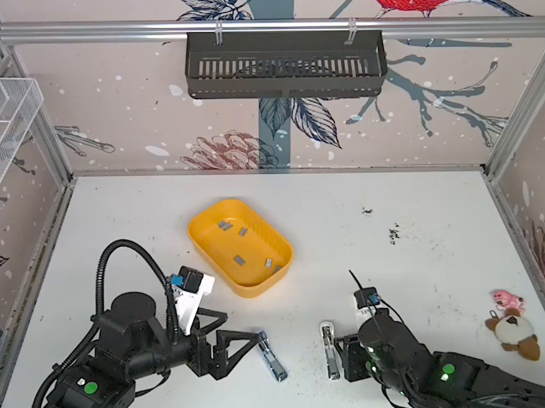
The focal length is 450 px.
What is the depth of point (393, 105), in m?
1.132
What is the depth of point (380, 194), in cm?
118.6
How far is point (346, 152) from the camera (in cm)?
122.8
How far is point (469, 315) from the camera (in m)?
0.956
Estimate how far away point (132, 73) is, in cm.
104.7
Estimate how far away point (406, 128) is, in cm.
118.9
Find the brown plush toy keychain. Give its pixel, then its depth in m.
(506, 321), 0.919 m
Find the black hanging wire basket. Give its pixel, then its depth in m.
(257, 66), 1.074 m
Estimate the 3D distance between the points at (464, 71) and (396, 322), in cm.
70.1
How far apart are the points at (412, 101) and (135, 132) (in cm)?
71.6
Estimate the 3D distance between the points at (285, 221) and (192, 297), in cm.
50.2
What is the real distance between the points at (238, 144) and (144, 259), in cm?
64.8
